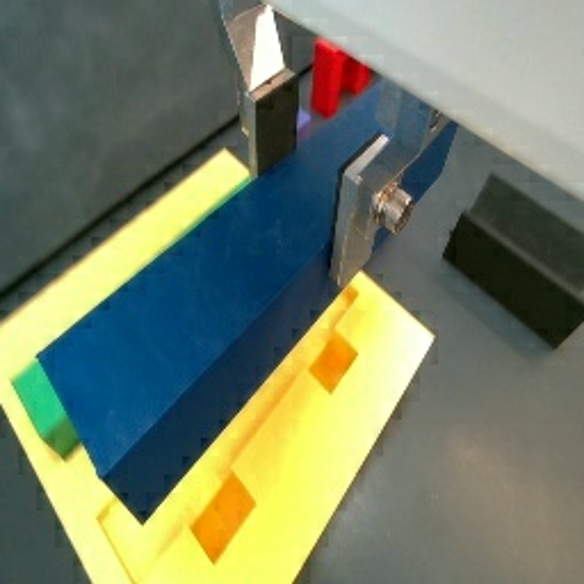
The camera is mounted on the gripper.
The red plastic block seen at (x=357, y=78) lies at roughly 48.0 centimetres from the camera.
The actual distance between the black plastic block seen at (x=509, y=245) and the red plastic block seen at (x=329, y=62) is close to 25.5 centimetres.
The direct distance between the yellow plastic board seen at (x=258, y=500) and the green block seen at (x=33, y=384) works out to 13.9 centimetres.
